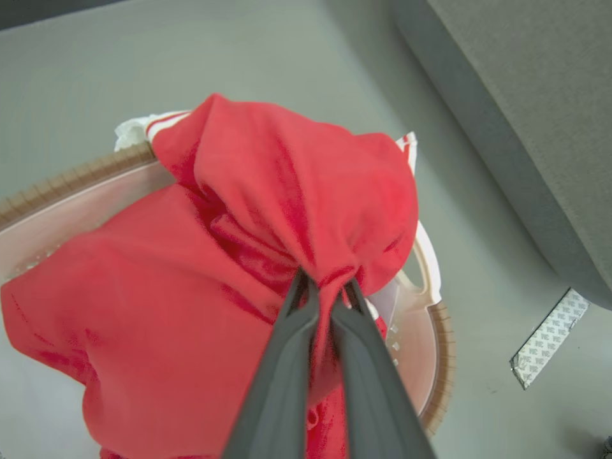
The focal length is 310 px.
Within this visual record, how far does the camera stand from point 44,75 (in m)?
0.329

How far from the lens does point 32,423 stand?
0.619 ft

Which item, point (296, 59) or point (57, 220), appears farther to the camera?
point (296, 59)

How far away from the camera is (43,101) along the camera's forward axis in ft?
1.054

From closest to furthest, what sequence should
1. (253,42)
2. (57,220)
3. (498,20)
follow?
(57,220) < (498,20) < (253,42)

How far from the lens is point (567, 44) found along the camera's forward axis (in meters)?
0.259

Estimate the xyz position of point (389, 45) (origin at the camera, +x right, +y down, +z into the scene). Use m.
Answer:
(0.127, -0.281, 0.476)

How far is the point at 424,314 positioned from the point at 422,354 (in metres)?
0.028

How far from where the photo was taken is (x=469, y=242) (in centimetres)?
41.3

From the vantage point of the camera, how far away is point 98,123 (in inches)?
13.02

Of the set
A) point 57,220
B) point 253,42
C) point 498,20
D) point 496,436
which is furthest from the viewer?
point 253,42

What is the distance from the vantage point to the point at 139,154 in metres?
0.179

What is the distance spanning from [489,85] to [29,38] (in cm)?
50.2

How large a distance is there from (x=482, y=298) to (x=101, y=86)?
0.518m

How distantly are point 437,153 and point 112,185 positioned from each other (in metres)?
0.405

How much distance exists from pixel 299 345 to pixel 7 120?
40.1 cm

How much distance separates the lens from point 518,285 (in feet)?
1.355

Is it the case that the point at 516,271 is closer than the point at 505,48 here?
No

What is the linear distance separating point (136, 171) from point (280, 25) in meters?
0.355

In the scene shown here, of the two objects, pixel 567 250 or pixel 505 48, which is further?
pixel 567 250

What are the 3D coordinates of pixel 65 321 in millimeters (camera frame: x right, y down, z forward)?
(-110, 42, 140)

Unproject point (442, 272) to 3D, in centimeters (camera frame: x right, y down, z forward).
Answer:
(17.4, 5.5, 38.8)

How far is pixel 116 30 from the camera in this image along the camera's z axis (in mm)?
365
